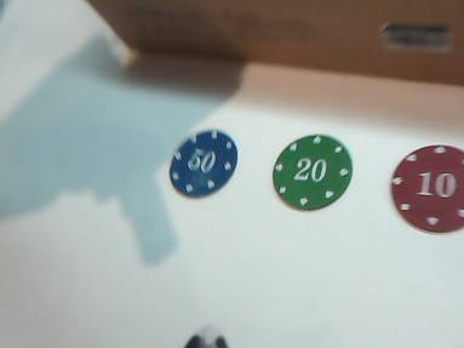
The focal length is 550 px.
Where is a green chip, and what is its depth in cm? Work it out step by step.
Position in the image: (313, 170)
Edges: (273, 172), (351, 172)
Size in pixels = 351 - 273 = 78 px
Physical size ≈ 3.8 cm
Distance = focal length * physical size / size in pixels = 550 * 3.8 / 78 = 26.8 cm
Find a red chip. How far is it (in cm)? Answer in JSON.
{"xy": [439, 182], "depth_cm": 22.9}
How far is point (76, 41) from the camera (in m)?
0.388
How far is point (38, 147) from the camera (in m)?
0.342
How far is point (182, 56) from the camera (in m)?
0.336
